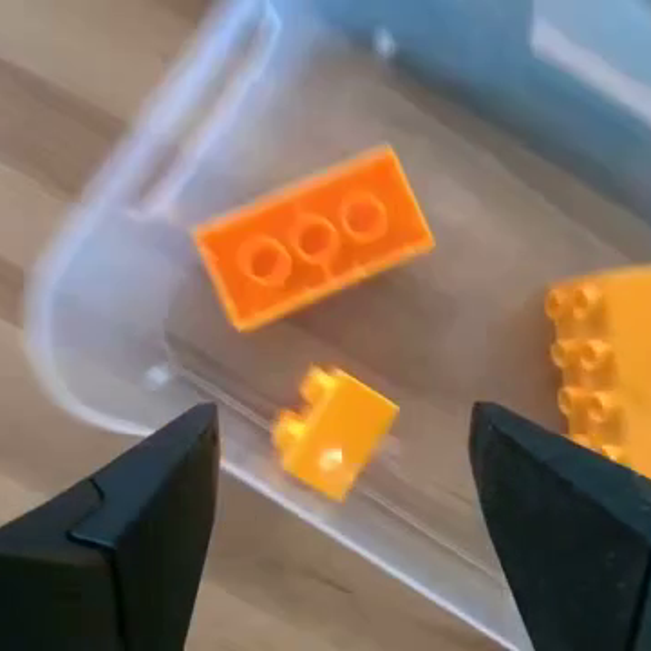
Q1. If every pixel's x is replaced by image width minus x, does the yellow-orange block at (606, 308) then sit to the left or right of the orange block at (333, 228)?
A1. Left

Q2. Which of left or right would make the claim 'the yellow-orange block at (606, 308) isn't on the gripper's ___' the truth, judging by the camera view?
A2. Left

